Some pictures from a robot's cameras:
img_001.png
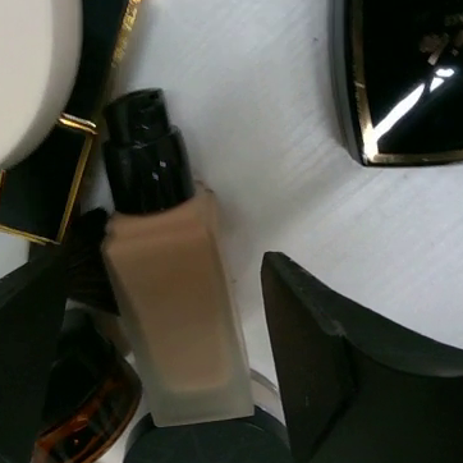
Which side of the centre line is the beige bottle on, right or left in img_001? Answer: left
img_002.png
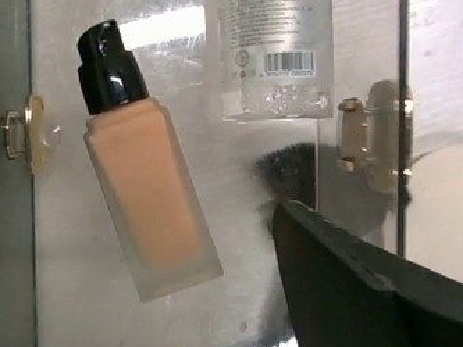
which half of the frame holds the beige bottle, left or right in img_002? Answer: left
